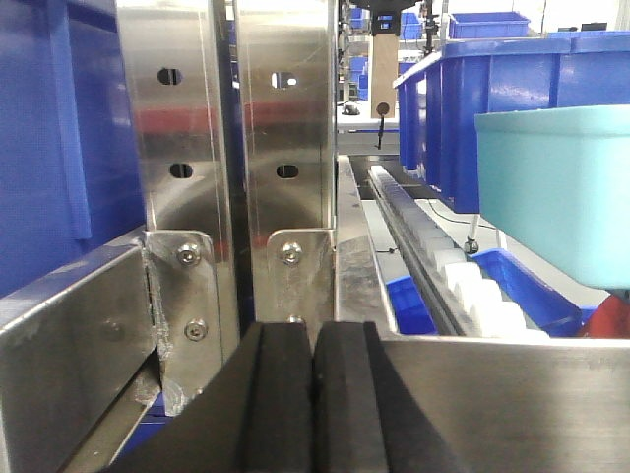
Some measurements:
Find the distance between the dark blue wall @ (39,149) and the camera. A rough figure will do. 0.28m
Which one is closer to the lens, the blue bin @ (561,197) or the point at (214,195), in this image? the point at (214,195)
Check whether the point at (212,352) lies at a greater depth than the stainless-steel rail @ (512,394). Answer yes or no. yes
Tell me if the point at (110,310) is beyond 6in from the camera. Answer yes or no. yes
